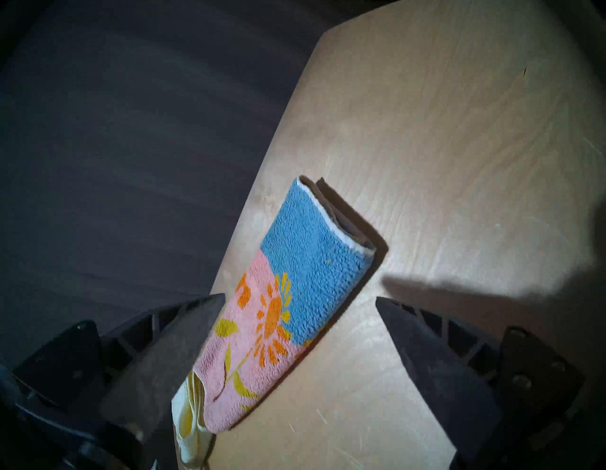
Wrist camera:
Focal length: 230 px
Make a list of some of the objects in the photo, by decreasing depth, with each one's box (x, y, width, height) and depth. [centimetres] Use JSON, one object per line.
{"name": "pale yellow cloth", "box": [171, 372, 43, 97], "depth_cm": 33.2}
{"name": "folded floral towel", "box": [194, 176, 181, 257], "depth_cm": 19.7}

